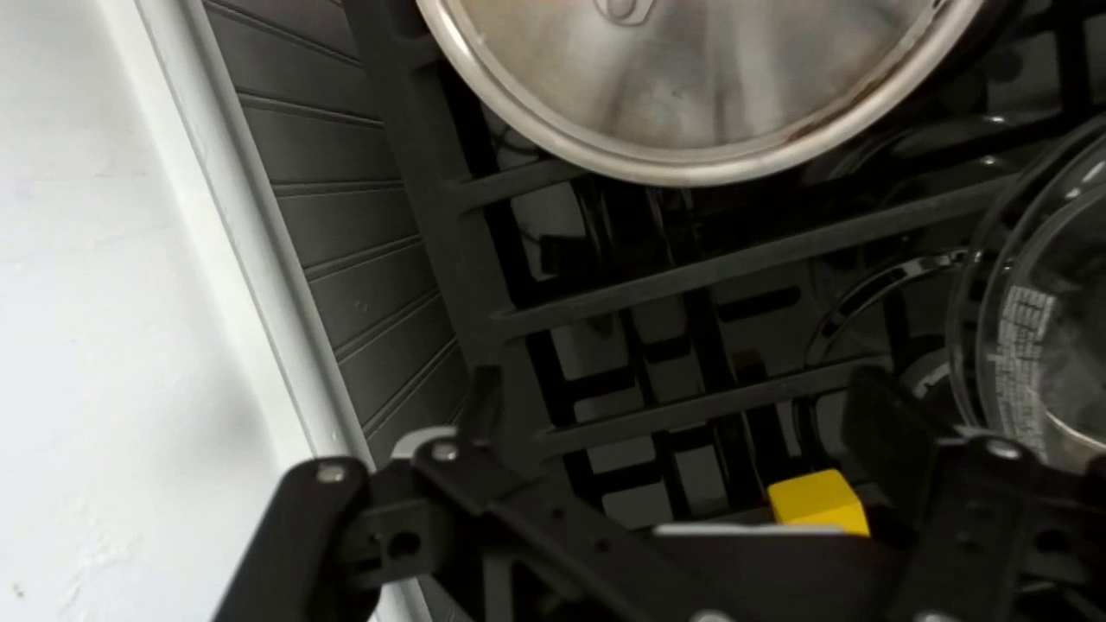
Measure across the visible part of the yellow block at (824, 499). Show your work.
Real size ≈ 3.3 cm
Opposite edges: (767, 491), (861, 504)
Apparent size = √((861 - 767)² + (504 - 491)²) = 95 px
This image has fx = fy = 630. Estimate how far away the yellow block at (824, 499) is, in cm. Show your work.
Distance = focal length · real size / apparent size = 630 · 3.3 / 95 = 21.9 cm
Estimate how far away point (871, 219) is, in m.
0.212
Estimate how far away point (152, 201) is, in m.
0.235
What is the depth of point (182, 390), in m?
0.228
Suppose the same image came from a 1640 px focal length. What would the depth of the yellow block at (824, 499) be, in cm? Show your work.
Distance = focal length · real size / apparent size = 1640 · 3.3 / 95 = 57.0 cm
